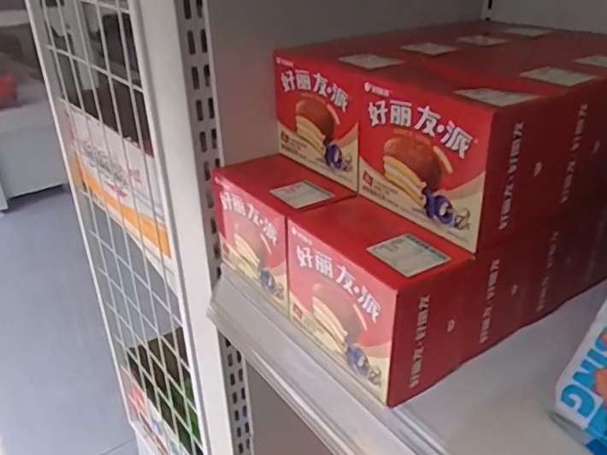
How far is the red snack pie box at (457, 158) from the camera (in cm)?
35.9
